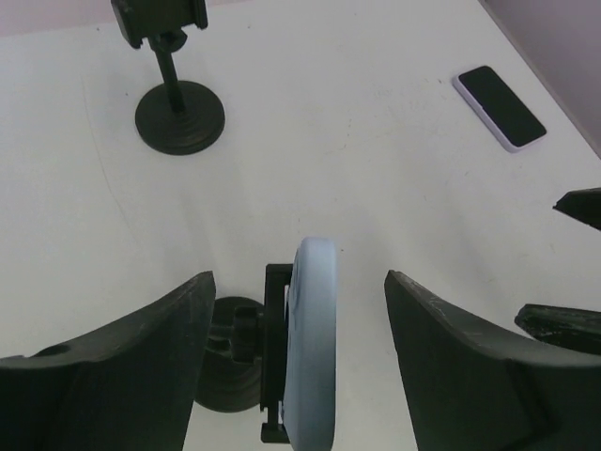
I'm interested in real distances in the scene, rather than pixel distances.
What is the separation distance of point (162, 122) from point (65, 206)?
0.15 metres

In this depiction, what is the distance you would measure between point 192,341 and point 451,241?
15.89 inches

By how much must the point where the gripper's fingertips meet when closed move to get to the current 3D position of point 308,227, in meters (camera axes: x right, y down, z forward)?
(0.008, -0.018, 0.295)

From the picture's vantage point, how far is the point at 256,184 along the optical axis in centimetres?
45.8

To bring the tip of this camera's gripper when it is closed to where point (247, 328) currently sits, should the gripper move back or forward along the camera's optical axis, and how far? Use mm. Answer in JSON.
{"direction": "forward", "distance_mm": 49}

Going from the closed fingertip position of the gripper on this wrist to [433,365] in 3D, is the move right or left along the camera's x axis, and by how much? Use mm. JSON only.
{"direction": "right", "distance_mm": 35}

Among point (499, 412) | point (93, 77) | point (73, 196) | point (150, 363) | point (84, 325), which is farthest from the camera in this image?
point (93, 77)

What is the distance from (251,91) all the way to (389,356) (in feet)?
1.27

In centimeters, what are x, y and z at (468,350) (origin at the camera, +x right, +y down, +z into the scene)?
(3.3, 2.4, 7.3)

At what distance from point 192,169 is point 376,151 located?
243mm

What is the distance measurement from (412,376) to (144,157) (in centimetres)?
43.5

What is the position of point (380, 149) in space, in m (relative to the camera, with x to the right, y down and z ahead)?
(0.105, -0.107, 0.501)

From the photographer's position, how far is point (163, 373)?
0.328 feet

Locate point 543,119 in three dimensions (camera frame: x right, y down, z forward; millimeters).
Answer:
(369, -167, 559)

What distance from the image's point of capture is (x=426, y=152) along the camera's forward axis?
509mm

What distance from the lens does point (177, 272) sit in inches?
15.95

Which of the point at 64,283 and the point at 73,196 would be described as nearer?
the point at 64,283

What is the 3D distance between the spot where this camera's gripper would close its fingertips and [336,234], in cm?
29.9

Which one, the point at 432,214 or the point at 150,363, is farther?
the point at 432,214

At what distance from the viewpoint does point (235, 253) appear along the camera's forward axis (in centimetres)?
42.1

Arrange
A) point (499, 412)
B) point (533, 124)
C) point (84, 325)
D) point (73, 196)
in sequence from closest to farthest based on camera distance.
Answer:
point (499, 412)
point (84, 325)
point (73, 196)
point (533, 124)

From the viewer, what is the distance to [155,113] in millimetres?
461

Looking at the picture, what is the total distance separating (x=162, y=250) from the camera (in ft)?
1.35

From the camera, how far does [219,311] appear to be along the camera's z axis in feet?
1.27

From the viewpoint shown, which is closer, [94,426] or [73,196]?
[94,426]

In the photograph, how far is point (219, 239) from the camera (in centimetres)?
42.5

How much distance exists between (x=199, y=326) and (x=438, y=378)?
0.270ft
